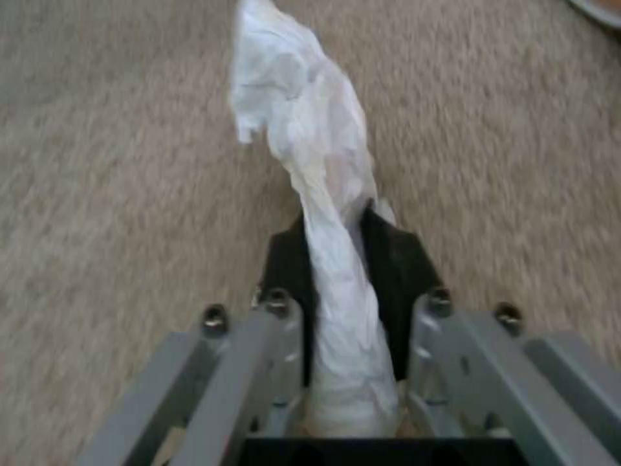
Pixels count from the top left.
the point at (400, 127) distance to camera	149 millimeters
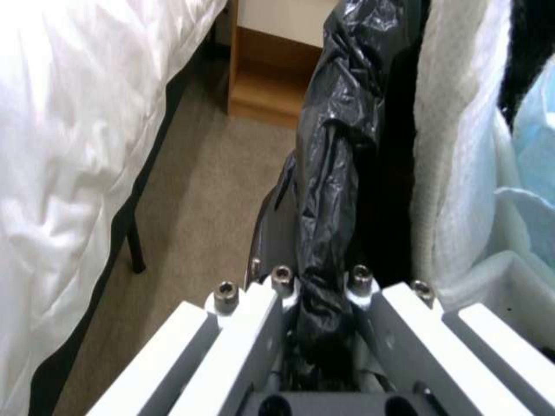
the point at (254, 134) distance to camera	1093 millimeters
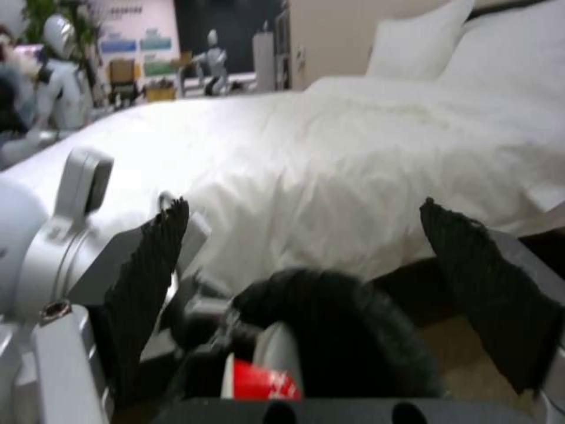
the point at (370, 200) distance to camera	624 millimeters
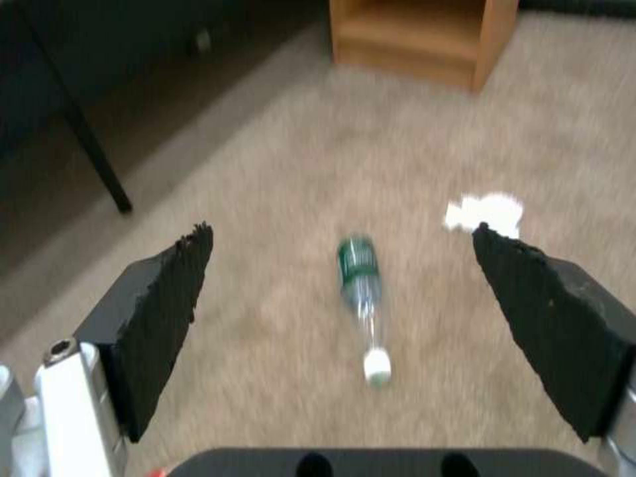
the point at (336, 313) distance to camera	463 millimeters
